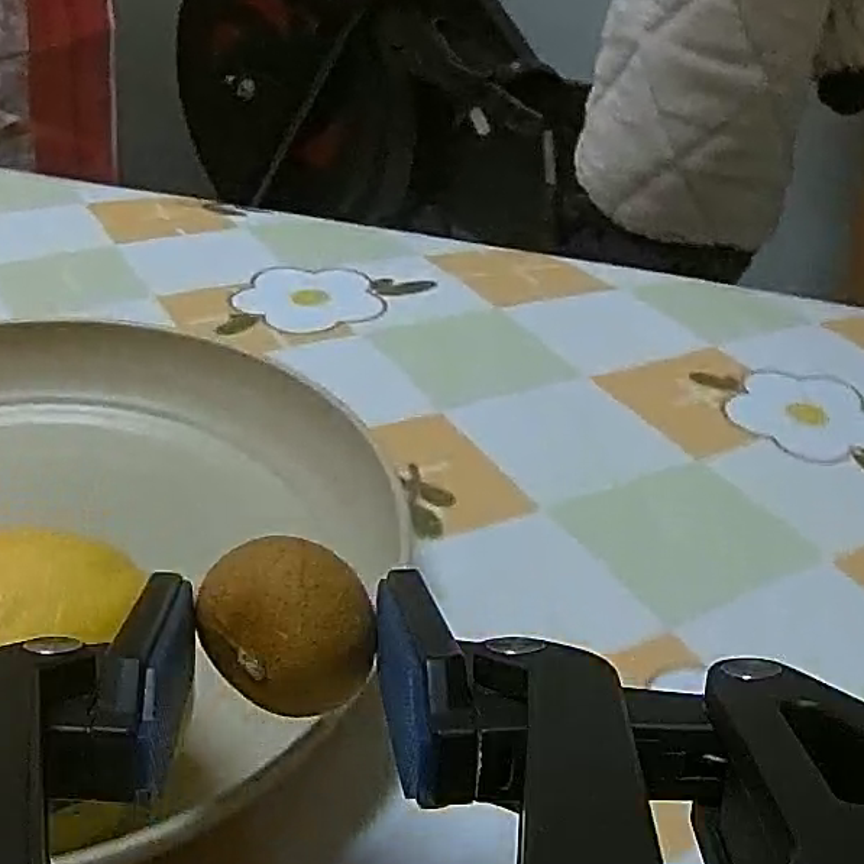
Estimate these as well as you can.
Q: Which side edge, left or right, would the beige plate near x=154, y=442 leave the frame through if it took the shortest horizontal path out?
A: left
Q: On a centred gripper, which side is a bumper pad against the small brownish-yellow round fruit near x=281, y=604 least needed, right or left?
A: right
